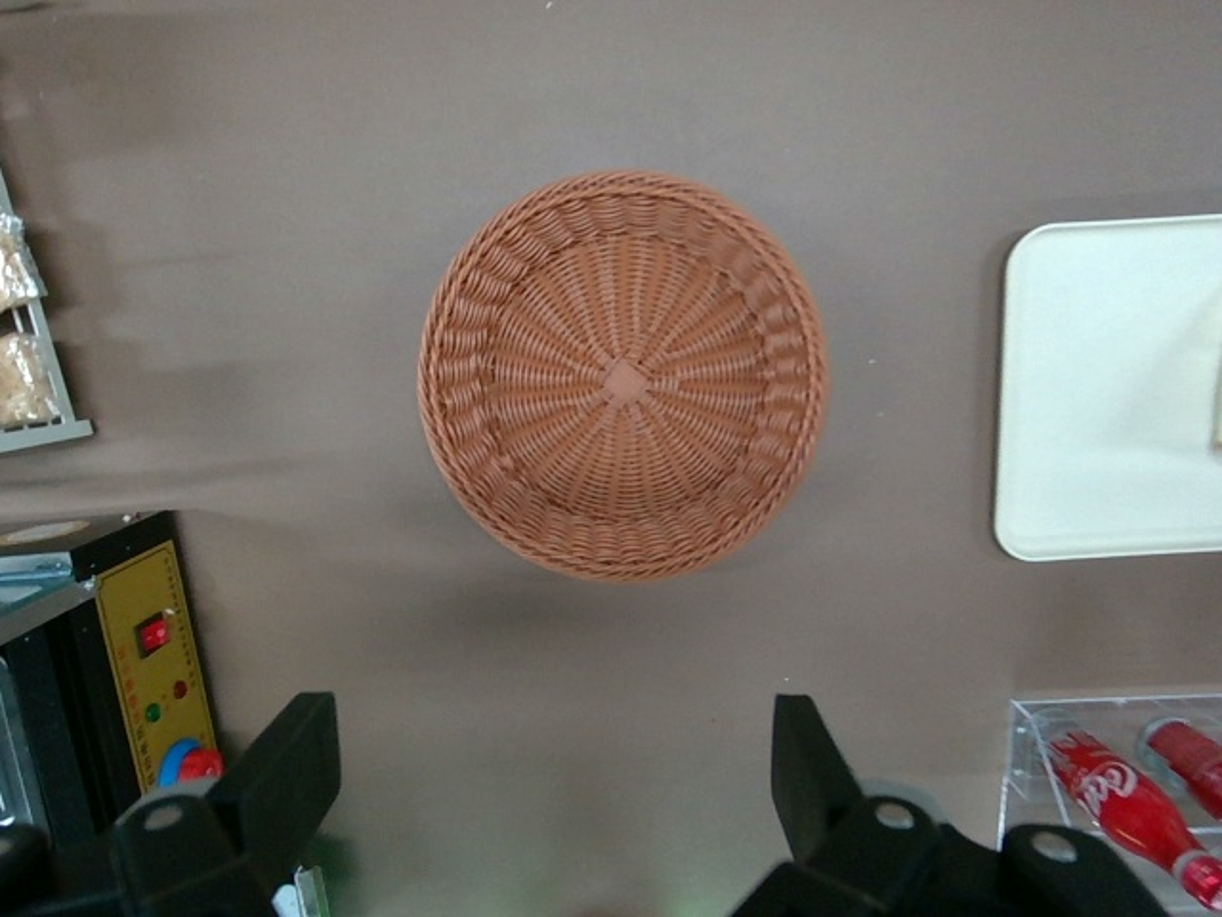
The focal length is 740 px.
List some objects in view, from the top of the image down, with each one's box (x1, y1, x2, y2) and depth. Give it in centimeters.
1. round wicker basket: [418, 172, 827, 581], 57.0 cm
2. gray metal rack: [0, 174, 94, 453], 56.0 cm
3. white rectangular tray: [995, 216, 1222, 560], 57.3 cm
4. clear packaged food: [0, 332, 61, 430], 56.3 cm
5. black and yellow machine: [0, 512, 220, 846], 51.4 cm
6. red soda bottle: [1035, 711, 1222, 909], 53.2 cm

